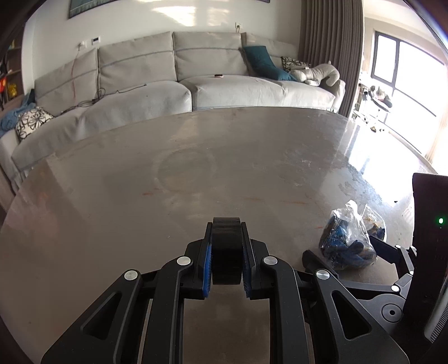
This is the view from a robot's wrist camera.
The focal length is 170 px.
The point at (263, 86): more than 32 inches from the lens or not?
yes
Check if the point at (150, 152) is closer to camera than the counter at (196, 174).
no
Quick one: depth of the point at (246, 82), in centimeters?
approx. 106.5 centimeters
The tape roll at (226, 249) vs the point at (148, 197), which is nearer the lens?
the tape roll at (226, 249)
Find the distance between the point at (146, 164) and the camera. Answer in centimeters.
approx. 28.4 centimeters
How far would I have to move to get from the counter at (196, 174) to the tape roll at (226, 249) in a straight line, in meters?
approx. 0.187 meters
